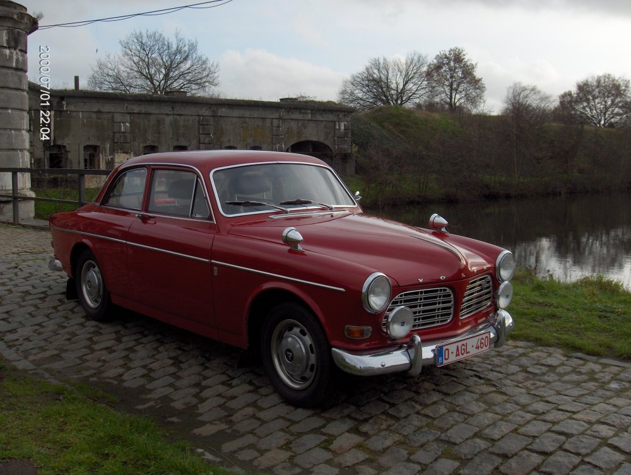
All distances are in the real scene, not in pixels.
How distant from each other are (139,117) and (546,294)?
25418mm

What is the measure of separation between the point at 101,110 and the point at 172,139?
12.5ft

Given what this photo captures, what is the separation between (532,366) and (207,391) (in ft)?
8.63

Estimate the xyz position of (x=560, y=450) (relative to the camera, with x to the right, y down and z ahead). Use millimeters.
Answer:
(1421, 1237, 3520)

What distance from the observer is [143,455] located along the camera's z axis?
3.36m

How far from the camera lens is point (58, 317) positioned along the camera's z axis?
6418 millimetres

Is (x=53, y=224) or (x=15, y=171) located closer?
(x=53, y=224)

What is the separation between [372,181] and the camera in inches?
1281

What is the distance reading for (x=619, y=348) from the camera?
5.35 m

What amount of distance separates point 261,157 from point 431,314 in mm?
2240

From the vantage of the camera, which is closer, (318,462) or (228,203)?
(318,462)

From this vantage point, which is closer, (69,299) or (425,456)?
(425,456)

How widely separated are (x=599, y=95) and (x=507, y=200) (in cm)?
3151

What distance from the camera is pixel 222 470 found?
326cm

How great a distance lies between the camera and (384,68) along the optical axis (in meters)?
59.8

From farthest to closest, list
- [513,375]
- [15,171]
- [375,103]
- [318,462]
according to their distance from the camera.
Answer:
[375,103] > [15,171] > [513,375] > [318,462]

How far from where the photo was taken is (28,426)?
3680mm

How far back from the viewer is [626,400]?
425 cm

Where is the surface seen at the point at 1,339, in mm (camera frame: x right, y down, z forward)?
(-2935, 956, 5676)

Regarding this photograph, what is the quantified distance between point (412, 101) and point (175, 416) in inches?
2303

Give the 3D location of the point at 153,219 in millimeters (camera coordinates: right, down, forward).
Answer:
(-1470, -166, 5512)

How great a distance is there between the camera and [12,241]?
11219 mm

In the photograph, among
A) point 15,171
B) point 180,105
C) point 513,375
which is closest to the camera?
point 513,375
